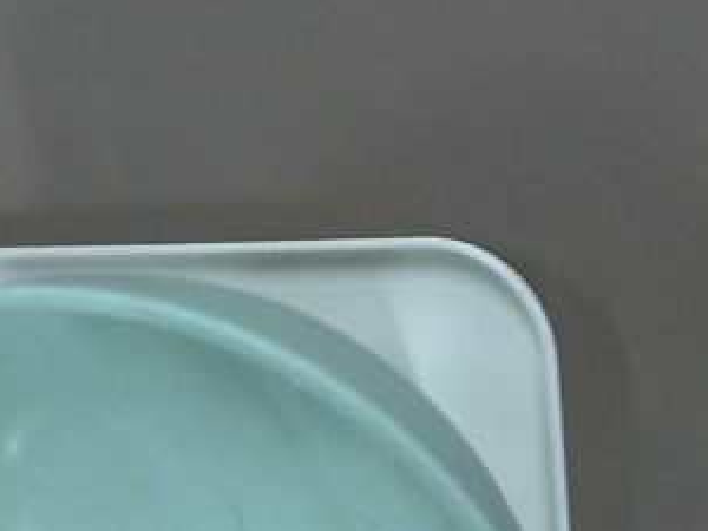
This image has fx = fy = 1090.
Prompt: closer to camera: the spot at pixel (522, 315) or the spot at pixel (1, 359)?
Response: The spot at pixel (1, 359)

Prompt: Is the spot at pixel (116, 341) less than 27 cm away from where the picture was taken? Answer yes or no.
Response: Yes

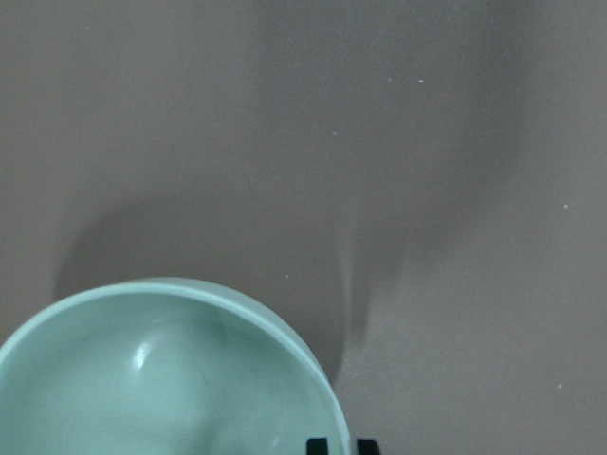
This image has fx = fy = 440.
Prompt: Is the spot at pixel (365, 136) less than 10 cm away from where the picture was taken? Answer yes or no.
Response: No

